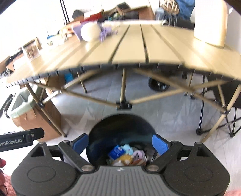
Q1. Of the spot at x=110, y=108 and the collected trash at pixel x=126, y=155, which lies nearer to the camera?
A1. collected trash at pixel x=126, y=155

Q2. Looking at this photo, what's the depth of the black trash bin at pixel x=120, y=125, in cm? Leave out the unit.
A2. 42.4

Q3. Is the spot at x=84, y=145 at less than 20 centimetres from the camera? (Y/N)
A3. Y

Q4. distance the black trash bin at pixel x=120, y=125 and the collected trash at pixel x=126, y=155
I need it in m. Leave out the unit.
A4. 0.143

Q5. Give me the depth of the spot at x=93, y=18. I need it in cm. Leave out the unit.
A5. 61.0

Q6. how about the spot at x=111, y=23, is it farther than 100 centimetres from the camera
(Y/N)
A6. N

